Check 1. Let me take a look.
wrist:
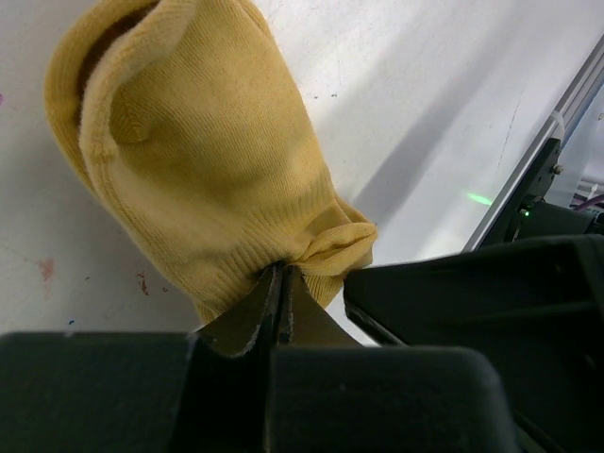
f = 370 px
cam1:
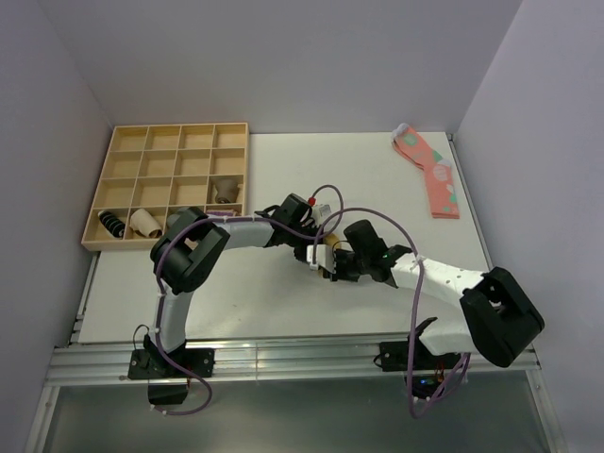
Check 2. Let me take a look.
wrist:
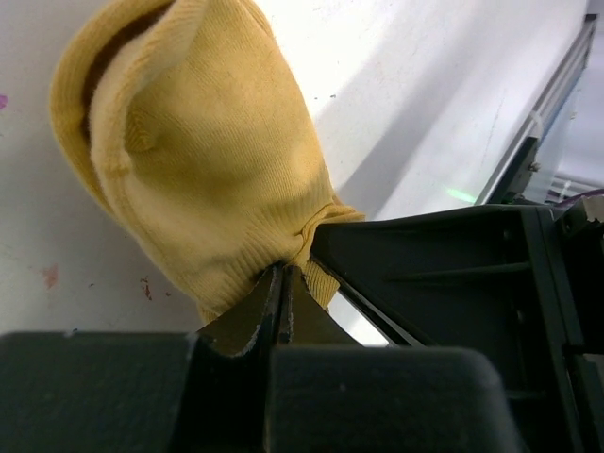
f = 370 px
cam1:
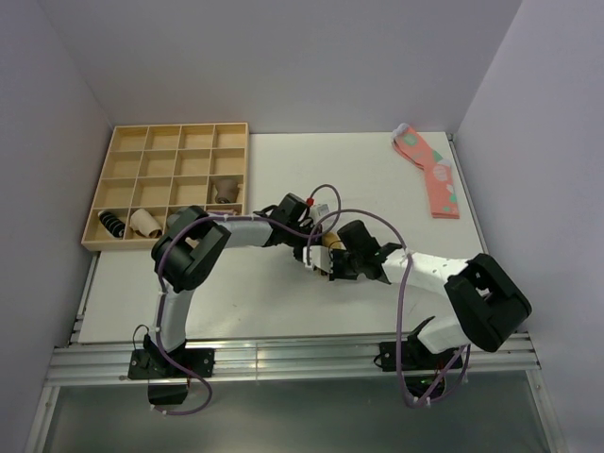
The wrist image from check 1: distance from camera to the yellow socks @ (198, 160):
0.11 m.
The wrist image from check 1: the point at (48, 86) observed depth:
0.08 m.
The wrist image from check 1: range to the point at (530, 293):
0.12 m.
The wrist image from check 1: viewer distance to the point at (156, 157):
0.10 m.
